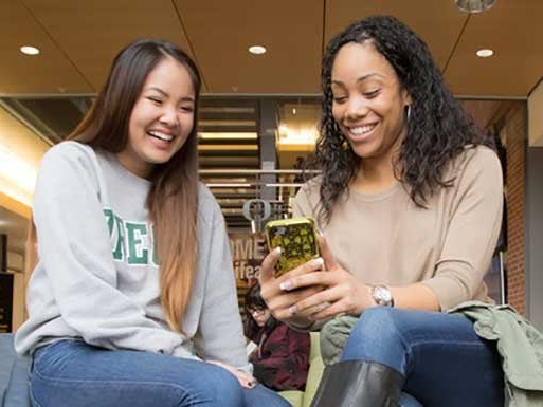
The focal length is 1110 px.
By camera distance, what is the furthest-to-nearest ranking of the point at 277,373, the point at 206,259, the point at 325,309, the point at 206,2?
the point at 206,2, the point at 277,373, the point at 206,259, the point at 325,309

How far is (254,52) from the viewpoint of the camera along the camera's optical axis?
7.90m

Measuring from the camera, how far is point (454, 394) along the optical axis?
1.68 meters

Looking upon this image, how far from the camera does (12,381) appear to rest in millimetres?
2834

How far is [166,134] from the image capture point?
1886mm

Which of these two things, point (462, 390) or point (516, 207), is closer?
point (462, 390)

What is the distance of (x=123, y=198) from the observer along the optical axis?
1891 millimetres

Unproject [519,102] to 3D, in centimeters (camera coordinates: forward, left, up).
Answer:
(940, -212, 87)

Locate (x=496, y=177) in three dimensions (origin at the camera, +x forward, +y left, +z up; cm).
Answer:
(186, -38, 4)

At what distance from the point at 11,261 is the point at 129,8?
1514 centimetres

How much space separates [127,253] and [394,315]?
0.50 meters

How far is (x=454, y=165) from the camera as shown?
1.86 m

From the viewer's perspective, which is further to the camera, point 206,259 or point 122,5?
point 122,5

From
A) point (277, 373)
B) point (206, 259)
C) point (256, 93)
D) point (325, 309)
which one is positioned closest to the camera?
point (325, 309)

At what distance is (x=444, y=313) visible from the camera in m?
1.65

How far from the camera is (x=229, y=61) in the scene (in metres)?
8.17

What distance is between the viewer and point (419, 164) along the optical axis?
185cm

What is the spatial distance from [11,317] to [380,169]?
574 cm

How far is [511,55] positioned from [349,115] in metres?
6.31

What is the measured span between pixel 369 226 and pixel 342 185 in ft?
0.34

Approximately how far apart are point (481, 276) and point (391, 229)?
0.19 meters

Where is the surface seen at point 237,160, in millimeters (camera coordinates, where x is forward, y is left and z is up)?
(9688, 292, 379)

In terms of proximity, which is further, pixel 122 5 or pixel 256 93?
pixel 256 93
